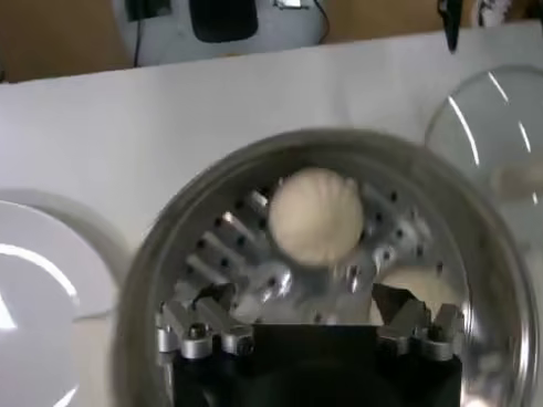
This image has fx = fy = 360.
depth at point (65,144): 43cm
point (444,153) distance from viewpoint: 47cm
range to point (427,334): 15cm
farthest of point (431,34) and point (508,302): point (431,34)
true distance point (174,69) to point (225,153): 12cm
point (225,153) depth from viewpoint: 45cm
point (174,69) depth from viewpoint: 45cm
